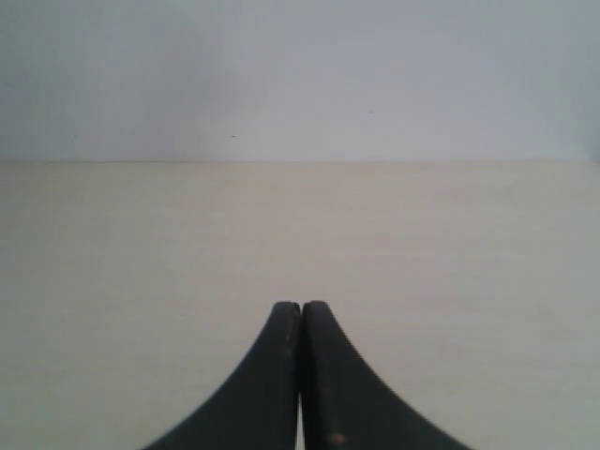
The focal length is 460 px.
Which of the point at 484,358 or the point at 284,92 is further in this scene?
the point at 284,92

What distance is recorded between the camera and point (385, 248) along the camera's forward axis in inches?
20.34

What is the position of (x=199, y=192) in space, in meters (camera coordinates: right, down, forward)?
(-0.138, -0.020, 0.644)

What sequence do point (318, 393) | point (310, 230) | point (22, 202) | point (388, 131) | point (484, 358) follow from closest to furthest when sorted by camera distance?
point (318, 393)
point (484, 358)
point (310, 230)
point (22, 202)
point (388, 131)

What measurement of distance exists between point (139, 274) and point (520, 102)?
56.1 centimetres

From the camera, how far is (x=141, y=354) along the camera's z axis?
385mm

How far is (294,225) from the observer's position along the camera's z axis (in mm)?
563

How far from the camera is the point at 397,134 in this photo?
700 millimetres

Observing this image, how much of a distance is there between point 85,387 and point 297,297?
19.1 cm

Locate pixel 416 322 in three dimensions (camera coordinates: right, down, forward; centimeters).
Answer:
(10.6, 10.3, 41.4)

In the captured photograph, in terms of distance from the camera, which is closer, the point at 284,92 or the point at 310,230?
the point at 310,230

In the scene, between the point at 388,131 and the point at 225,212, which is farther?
the point at 388,131

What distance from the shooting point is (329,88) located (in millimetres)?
668

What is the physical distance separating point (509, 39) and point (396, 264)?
0.361 meters

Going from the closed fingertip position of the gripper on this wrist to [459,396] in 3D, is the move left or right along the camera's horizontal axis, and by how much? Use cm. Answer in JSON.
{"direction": "right", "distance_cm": 11.8}

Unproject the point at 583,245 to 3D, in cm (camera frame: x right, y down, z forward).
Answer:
(31.7, 4.3, 52.0)

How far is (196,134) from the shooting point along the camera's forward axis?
2.345 ft

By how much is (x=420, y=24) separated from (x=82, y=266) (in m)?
0.510

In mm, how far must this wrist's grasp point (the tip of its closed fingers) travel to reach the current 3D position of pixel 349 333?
297

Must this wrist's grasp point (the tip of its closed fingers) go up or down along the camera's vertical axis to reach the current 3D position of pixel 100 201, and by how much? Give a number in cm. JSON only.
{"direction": "up", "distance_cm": 4.1}

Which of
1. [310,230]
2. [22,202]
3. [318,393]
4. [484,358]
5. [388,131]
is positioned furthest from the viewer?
[388,131]

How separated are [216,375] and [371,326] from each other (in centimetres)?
14.0

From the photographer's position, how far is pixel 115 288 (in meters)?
0.461

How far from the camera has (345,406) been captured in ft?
0.236

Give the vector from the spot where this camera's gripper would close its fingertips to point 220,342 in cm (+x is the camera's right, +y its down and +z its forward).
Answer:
(-6.8, 8.2, 27.6)

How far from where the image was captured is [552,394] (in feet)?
1.142

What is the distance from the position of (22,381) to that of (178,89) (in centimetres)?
44.3
